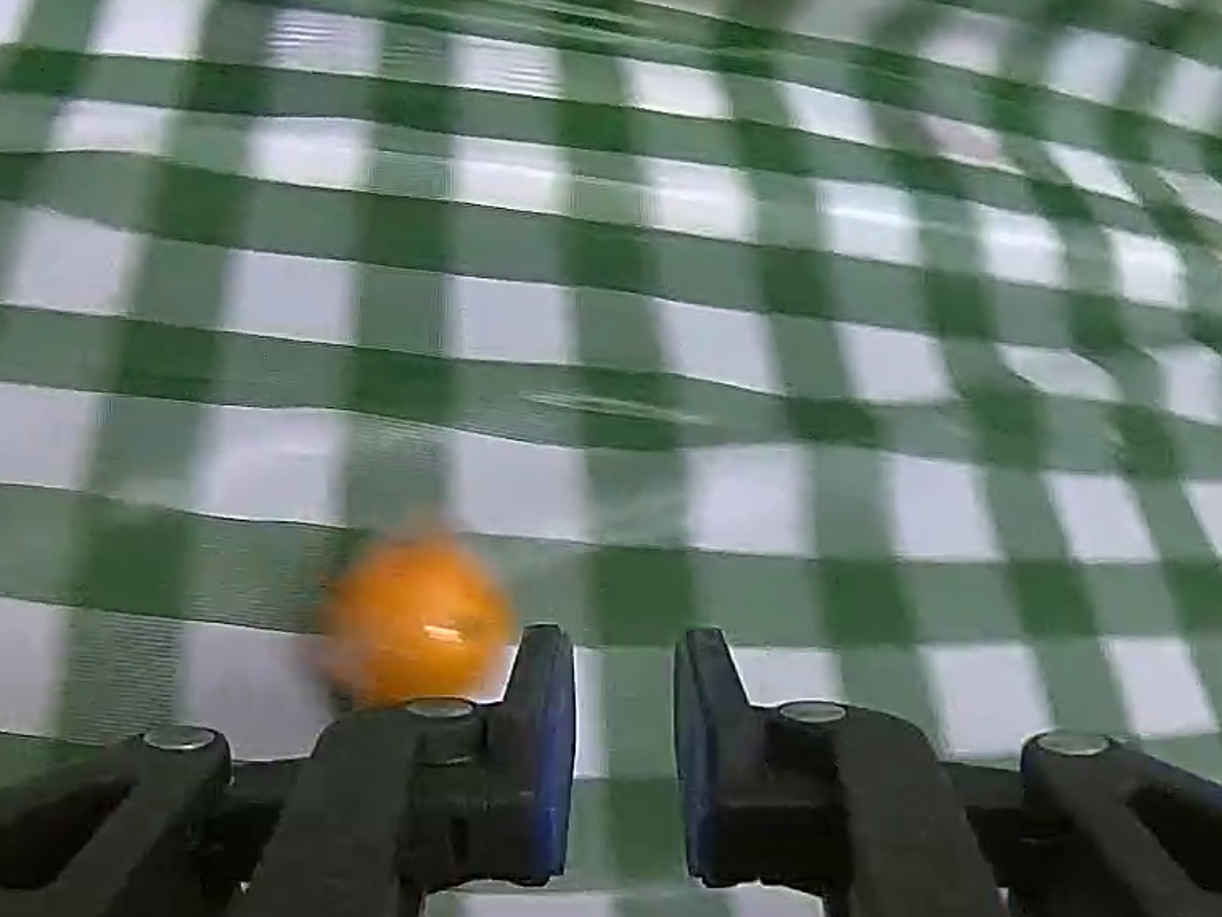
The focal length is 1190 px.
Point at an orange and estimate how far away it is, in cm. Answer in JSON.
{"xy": [415, 625], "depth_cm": 23.2}
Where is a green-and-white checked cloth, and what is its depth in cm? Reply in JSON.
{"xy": [978, 0], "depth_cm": 43.6}
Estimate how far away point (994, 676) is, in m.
0.30
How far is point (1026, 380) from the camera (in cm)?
37.8
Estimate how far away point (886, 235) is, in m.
0.40
